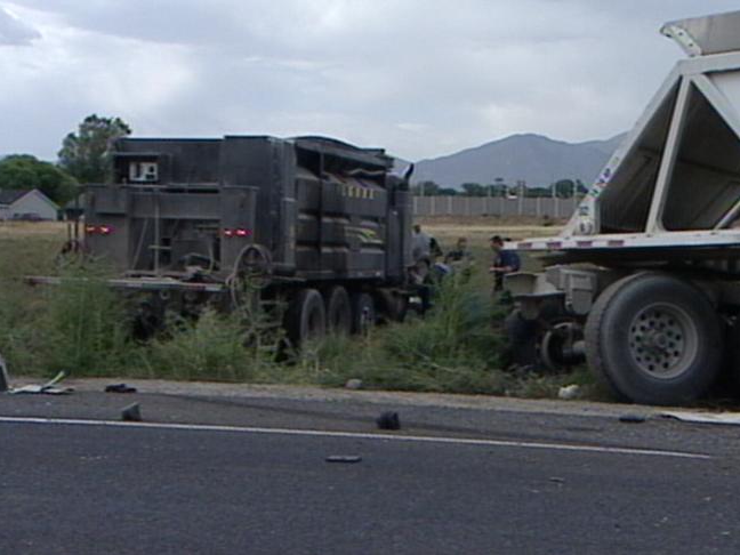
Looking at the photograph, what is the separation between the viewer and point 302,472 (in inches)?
343

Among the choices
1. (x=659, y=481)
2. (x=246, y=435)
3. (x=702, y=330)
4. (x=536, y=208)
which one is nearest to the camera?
(x=659, y=481)

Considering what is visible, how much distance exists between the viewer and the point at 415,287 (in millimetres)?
22590

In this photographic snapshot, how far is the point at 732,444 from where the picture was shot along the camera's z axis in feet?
33.6

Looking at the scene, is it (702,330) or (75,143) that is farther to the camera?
(75,143)

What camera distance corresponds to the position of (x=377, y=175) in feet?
69.6

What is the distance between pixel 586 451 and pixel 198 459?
244cm

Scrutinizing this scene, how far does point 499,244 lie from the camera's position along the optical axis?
19208 mm

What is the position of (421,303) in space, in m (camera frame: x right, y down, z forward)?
(0.71, 0.35, 20.82)

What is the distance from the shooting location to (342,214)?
19.3 m

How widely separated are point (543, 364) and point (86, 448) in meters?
5.96

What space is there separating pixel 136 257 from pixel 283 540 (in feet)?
34.4

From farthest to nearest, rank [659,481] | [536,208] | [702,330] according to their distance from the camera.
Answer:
1. [536,208]
2. [702,330]
3. [659,481]

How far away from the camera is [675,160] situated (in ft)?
43.0

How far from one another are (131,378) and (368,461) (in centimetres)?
578

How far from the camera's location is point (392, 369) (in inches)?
558

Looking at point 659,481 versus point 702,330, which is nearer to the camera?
point 659,481

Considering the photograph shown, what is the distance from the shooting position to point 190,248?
17.2 m

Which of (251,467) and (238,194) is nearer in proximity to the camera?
(251,467)

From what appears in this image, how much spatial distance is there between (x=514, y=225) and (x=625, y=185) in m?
29.1

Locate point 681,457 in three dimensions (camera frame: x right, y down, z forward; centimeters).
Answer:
(193, 111, 946)

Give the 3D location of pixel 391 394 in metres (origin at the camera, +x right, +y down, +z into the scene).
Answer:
(0.19, 1.03, 13.42)

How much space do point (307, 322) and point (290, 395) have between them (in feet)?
16.2
